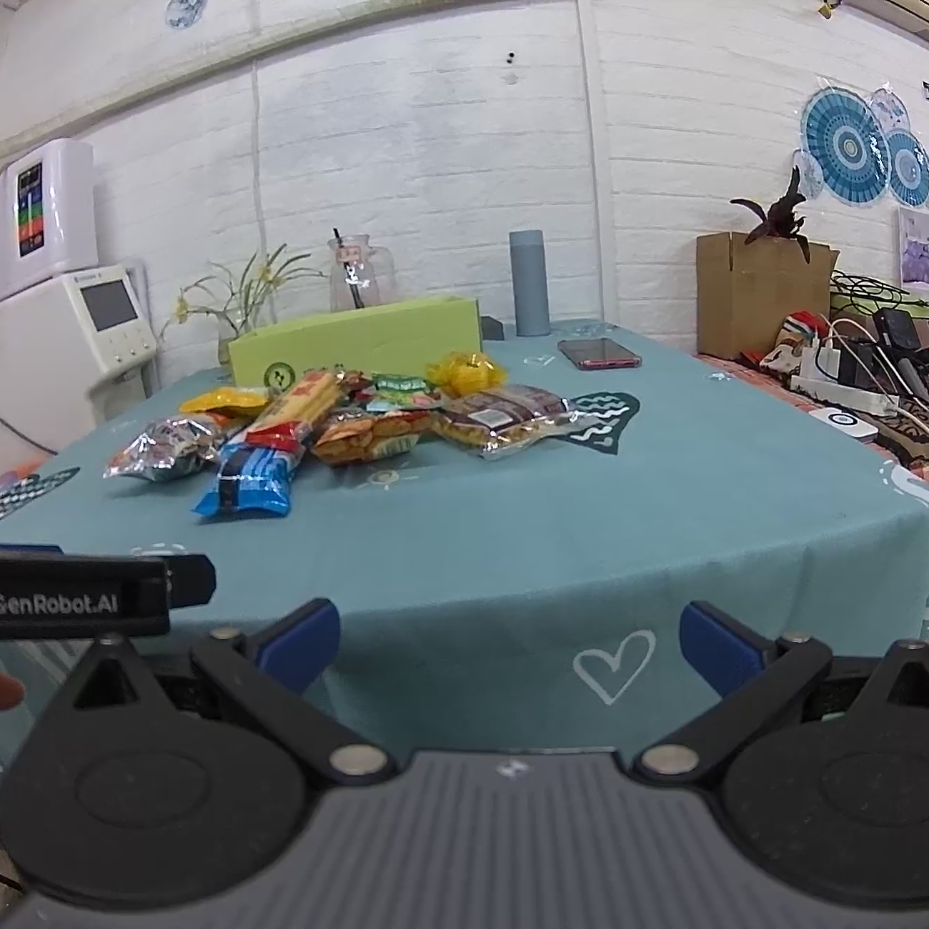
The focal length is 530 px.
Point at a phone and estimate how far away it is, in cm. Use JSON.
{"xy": [601, 352], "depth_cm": 66.5}
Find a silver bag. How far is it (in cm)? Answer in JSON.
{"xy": [158, 447], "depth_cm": 35.4}
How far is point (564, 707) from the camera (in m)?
0.243
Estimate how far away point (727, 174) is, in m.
0.956
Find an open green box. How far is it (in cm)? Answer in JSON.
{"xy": [358, 344], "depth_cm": 54.2}
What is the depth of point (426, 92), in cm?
82.7
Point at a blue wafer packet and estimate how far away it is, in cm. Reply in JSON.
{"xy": [254, 479], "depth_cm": 32.4}
